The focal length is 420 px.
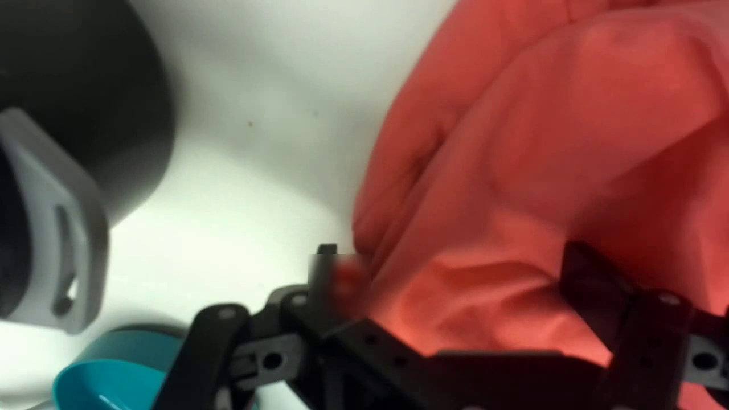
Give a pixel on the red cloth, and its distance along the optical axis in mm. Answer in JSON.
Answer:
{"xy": [513, 143], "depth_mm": 144}

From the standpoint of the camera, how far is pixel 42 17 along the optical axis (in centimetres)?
10.8

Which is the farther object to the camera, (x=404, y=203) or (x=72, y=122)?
(x=404, y=203)

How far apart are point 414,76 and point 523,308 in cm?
9.5

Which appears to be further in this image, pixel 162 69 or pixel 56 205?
pixel 162 69

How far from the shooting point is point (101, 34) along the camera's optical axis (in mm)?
124

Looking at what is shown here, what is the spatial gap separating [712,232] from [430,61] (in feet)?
0.347

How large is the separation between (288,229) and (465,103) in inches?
3.63

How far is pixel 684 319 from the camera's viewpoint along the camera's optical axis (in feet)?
0.345

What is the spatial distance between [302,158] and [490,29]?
0.271 feet

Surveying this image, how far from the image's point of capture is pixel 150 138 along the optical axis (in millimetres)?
143

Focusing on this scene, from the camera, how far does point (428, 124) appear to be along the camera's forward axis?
151 mm

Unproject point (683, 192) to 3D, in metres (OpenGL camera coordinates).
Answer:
(0.103, 0.005, -0.136)

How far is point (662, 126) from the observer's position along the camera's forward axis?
0.135 m

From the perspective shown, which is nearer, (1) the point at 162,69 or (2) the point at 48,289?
(2) the point at 48,289

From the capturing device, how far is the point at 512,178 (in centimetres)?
14.8

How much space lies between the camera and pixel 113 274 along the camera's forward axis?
0.701 ft

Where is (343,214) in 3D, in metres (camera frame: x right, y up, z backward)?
(-0.010, -0.003, -0.178)
